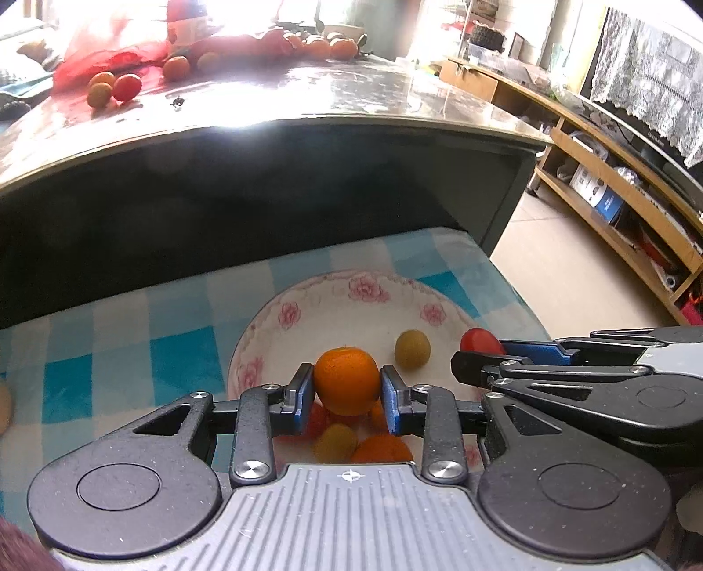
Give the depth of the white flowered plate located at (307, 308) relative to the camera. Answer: 0.246 meters
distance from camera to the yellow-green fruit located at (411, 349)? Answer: 0.226 meters
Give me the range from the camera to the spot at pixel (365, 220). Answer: 0.298 meters
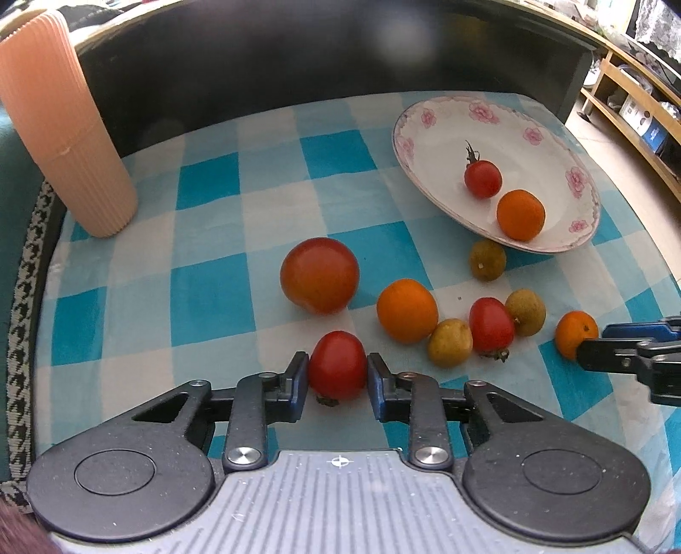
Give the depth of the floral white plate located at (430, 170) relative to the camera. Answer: 0.233 meters
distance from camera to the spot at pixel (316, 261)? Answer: 0.164 meters
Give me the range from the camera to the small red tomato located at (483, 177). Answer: 0.209 meters
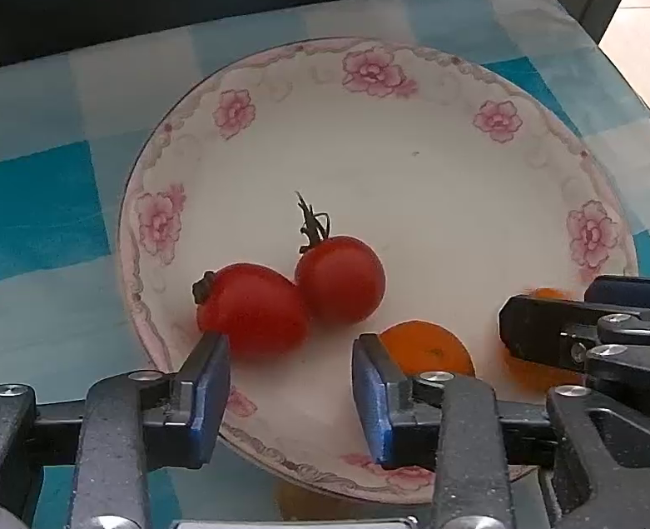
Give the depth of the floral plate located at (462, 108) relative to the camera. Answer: 0.257 meters
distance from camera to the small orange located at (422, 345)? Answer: 0.183 meters
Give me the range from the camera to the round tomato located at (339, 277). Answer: 0.200 meters
